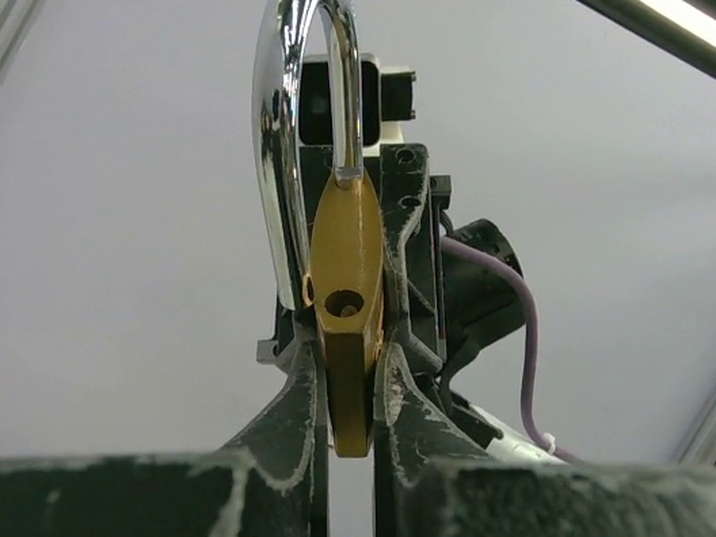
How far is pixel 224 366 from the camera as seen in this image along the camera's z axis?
674 mm

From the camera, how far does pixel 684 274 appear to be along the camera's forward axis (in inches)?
26.47

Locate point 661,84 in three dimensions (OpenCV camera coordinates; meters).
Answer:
(0.387, -0.235, 0.675)

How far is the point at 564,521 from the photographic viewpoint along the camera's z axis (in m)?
0.03

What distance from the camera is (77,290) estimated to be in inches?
26.64

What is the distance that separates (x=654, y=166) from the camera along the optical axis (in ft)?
2.21

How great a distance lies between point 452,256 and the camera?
297 millimetres

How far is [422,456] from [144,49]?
2.394 ft

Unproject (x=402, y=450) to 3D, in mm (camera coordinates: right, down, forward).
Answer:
(6, 27, 76)

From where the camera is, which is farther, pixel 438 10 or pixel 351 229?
pixel 438 10

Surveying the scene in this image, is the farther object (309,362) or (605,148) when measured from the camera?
(605,148)

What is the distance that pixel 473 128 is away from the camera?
0.67 m

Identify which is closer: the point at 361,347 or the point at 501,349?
the point at 361,347

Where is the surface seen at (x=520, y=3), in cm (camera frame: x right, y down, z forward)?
(20.5, -33.6, 67.4)

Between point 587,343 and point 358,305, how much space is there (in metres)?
0.63

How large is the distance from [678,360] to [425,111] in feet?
1.50

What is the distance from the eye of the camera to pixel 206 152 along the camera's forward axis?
67.4 cm

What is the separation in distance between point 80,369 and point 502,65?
0.67 meters

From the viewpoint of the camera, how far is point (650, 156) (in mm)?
673

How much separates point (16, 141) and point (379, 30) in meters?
0.48

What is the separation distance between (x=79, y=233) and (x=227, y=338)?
23.2 cm
